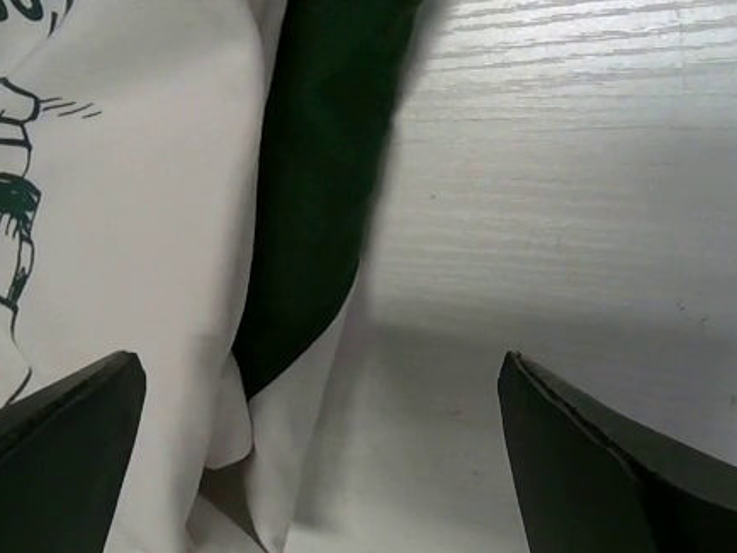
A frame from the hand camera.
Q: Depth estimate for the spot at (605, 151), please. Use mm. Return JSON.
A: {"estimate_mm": 174}
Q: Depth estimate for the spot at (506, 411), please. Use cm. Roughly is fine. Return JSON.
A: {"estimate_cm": 15}
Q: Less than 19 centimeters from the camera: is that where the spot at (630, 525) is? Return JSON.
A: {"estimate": true}
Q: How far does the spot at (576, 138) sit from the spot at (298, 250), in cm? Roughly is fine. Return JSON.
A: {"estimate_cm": 8}
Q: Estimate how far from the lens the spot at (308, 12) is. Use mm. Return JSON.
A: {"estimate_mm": 174}
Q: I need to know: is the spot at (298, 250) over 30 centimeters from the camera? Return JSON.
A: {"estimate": false}
